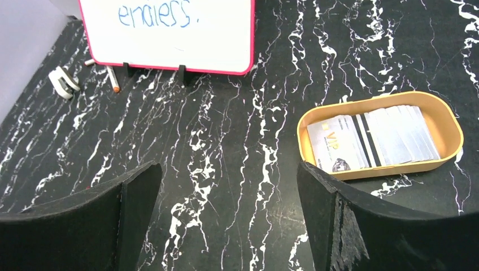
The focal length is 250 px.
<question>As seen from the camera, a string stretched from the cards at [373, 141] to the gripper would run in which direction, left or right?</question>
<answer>left</answer>
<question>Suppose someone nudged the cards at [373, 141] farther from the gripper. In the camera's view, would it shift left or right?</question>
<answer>right</answer>
